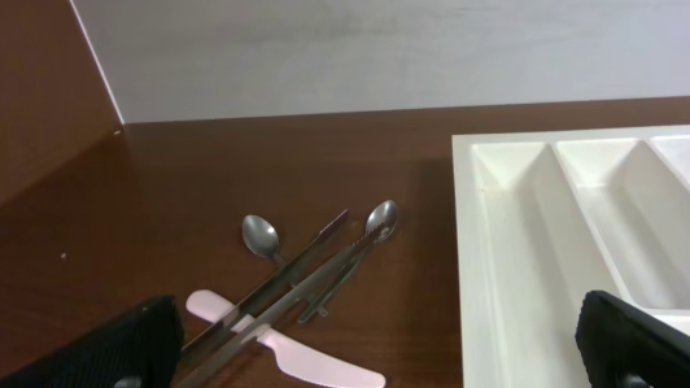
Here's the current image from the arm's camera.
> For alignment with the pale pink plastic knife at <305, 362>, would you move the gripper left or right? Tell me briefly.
To center on the pale pink plastic knife at <305, 362>, the arm must translate left.
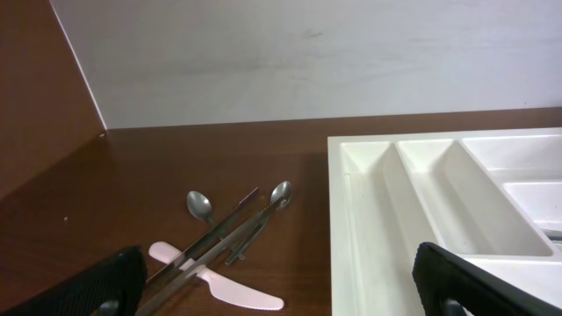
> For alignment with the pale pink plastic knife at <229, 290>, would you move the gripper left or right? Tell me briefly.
To center on the pale pink plastic knife at <229, 290>, the arm must translate left.
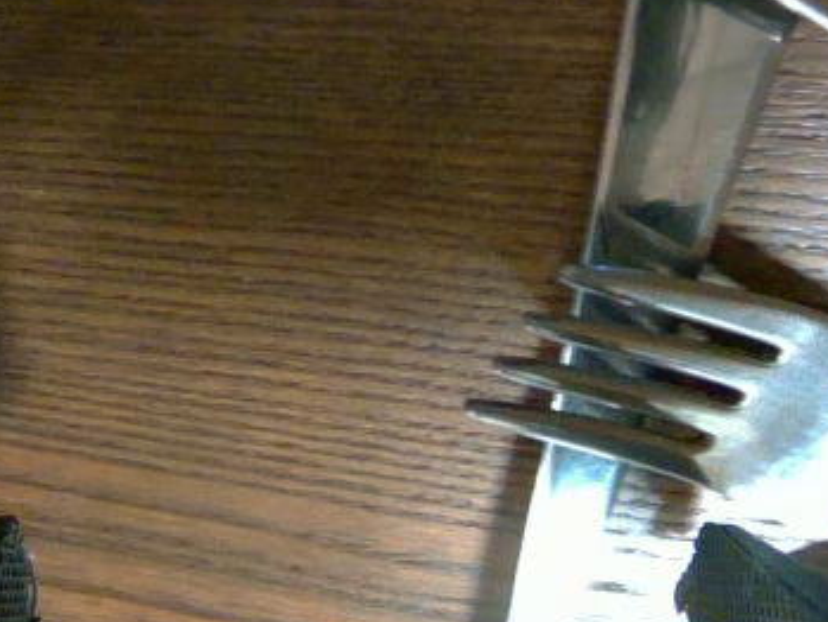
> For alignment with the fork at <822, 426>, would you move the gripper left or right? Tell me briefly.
To center on the fork at <822, 426>, the arm must translate right.
